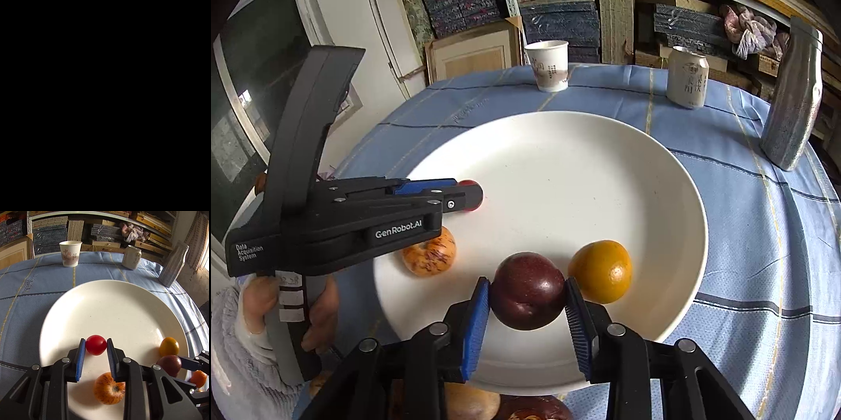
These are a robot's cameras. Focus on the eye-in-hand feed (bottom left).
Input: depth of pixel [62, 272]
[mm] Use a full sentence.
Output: The estimated depth of pixel [62, 272] from the camera is 262 mm.
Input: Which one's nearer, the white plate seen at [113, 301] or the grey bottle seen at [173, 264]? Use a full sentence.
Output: Measured from the camera, the closer of the white plate seen at [113, 301] and the grey bottle seen at [173, 264] is the white plate.
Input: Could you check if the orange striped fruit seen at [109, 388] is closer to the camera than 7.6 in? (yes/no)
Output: yes
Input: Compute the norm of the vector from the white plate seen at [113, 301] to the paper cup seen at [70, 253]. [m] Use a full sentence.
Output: From the white plate seen at [113, 301] to the paper cup seen at [70, 253] it is 0.202 m.
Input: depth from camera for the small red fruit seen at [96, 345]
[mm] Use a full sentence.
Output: The small red fruit seen at [96, 345] lies at roughly 117 mm from the camera.
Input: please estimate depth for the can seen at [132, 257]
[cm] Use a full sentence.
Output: Seen from the camera, the can seen at [132, 257] lies at a depth of 31.1 cm.
